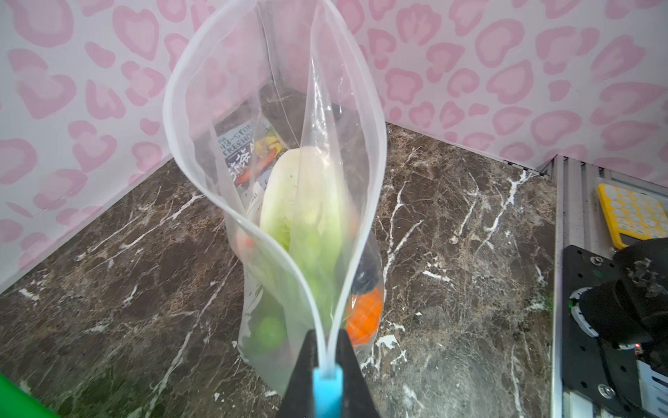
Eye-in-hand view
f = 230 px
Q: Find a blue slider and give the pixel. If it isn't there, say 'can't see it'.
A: x=327, y=393
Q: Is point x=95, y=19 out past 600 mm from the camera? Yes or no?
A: No
